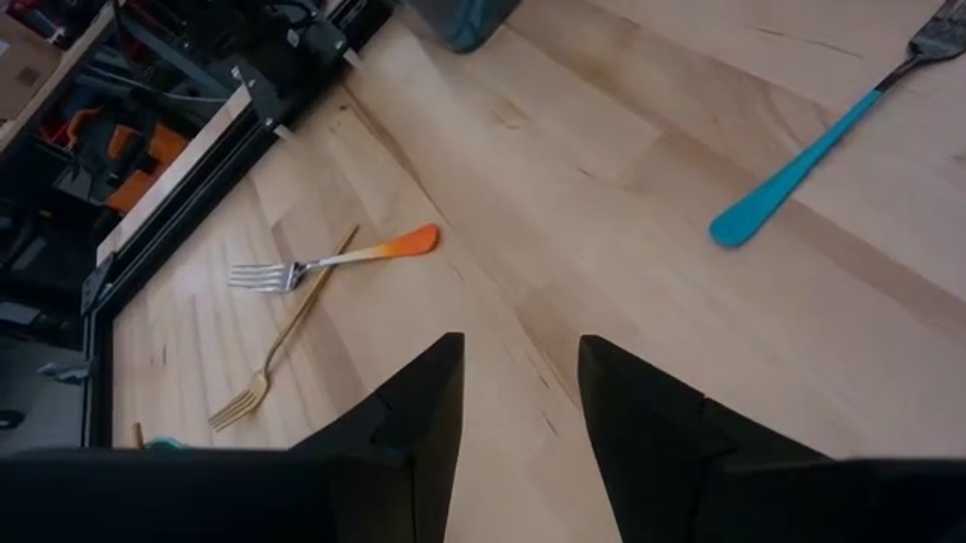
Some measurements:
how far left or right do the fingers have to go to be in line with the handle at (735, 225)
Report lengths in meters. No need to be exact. The lateral move that lines the hand up with the handle at (735, 225) is 0.11 m to the right.
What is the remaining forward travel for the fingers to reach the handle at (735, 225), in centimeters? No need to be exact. Moving straight along its axis, the tool tip reaches the level of the handle at (735, 225) after 13 cm.
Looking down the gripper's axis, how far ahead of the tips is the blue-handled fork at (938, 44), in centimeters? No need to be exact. The along-axis distance from the fingertips to the blue-handled fork at (938, 44) works out to 15 cm.
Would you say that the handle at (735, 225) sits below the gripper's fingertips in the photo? No.
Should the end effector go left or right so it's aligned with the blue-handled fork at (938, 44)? Aligning the TCP with the blue-handled fork at (938, 44) requires a shift to the right.
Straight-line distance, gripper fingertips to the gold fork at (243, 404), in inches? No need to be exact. The gold fork at (243, 404) is located 13 in from the end effector's fingertips.
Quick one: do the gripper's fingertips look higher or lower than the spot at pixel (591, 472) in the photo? The gripper's fingertips are higher in the photo.
